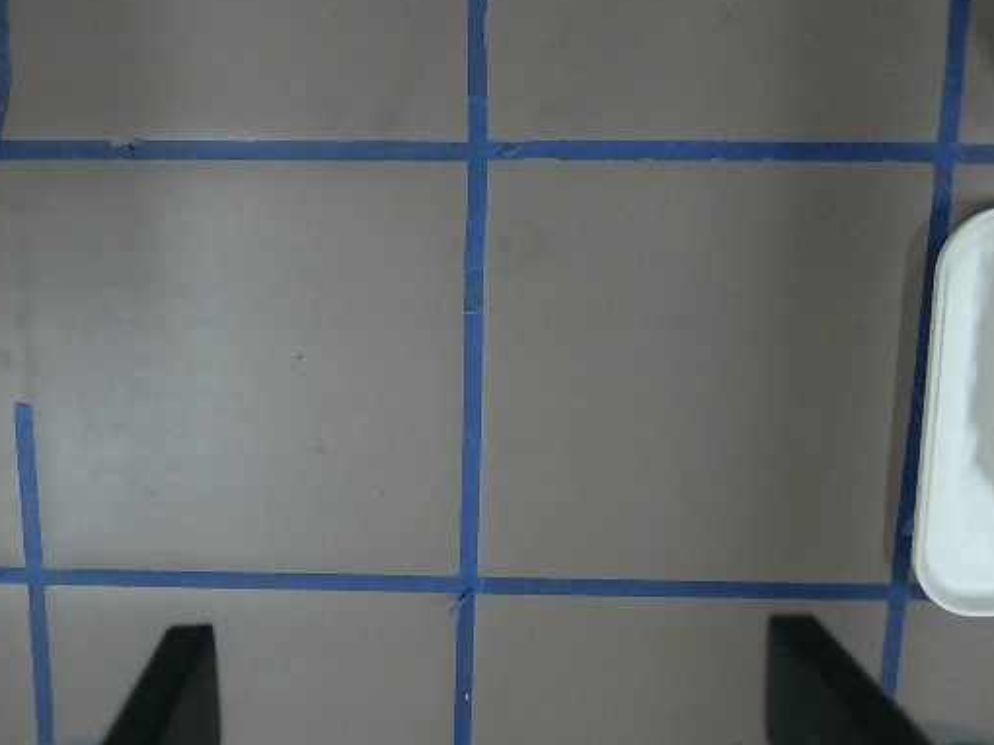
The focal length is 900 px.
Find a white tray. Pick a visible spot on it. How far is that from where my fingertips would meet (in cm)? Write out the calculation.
Where the fingertips would meet: at (487, 646), depth ≈ 16.0 cm
White tray: at (975, 539), depth ≈ 49.0 cm
Forward = object depth − fingertip depth = 49.0 − 16.0 = 33.0 cm
Right of the fingertips ≈ 28.9 cm
Down from the fingertips ≈ 6.6 cm
Straight-line distance = √(forward² + right² + down²) = √(33.0² + 28.9² + 6.6²) = 44.4 cm
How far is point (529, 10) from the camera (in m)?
0.45
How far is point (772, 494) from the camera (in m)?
0.49
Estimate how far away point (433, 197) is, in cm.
47.0
